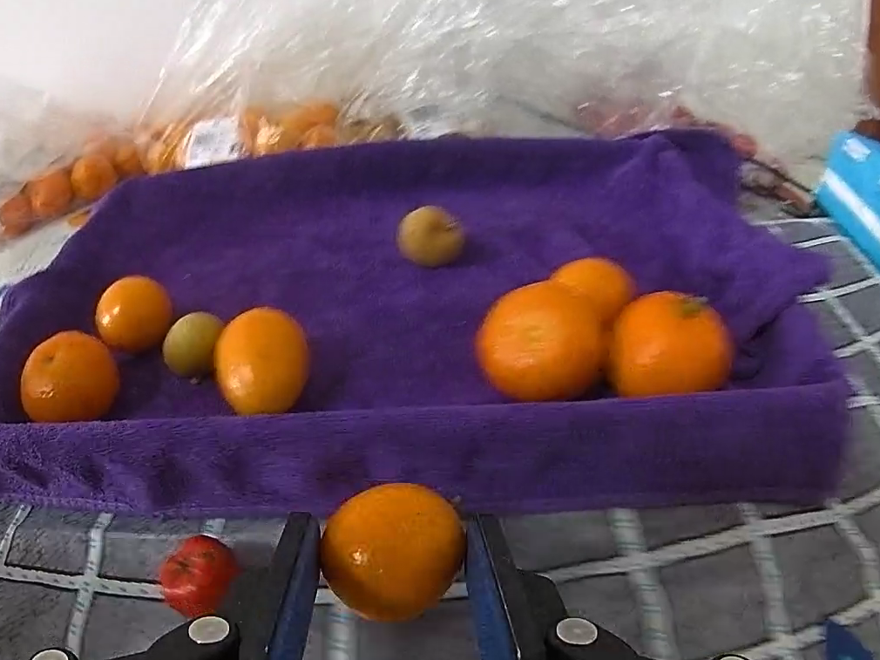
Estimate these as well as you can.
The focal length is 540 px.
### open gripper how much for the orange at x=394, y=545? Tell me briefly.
Something like 30 mm.

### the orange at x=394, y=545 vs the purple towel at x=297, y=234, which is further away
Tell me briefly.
The purple towel is more distant.

